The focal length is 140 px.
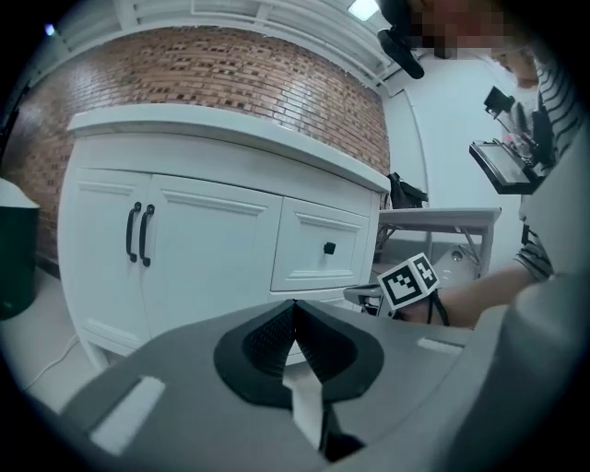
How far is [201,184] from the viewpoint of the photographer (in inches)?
9.40

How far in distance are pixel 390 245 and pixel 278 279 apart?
4.067 feet

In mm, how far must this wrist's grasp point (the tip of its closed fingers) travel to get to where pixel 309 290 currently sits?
255

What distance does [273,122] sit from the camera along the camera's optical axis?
72.6 centimetres

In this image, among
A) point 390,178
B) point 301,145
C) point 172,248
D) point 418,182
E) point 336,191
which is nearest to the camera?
point 172,248

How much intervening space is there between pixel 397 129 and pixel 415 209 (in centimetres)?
132.6

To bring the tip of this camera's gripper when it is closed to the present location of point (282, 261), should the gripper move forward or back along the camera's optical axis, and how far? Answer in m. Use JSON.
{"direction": "forward", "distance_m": 0.203}

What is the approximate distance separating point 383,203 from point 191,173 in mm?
1178

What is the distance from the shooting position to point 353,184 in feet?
1.256

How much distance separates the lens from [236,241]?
0.273m

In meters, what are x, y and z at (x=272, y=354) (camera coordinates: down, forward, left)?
(0.078, 0.073, 0.015)

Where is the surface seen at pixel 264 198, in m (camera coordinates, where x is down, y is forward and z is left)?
(-0.075, 0.289, 0.066)

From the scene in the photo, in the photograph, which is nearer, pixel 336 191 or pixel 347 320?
pixel 347 320

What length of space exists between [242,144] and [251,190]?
106 millimetres

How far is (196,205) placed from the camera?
0.239 m

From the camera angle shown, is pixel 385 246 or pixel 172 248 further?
pixel 385 246

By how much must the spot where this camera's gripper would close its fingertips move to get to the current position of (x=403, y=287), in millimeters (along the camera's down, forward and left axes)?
(29, 64, -158)

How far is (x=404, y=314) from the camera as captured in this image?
0.586ft

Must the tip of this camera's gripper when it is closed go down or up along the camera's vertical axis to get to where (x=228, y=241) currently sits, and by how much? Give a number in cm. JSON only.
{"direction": "up", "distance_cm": 3.8}

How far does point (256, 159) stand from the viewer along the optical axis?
0.277 meters

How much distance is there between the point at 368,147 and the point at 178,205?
143.1 cm

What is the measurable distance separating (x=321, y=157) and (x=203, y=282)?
37.9cm

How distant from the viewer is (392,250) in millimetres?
1124

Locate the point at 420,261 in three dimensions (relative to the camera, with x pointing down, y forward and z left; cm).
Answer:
(4.4, 17.5, -20.0)

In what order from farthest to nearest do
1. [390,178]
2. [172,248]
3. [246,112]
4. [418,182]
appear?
[418,182] → [390,178] → [246,112] → [172,248]

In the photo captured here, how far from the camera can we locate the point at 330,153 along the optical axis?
12.02 inches

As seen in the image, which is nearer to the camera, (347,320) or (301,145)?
(347,320)
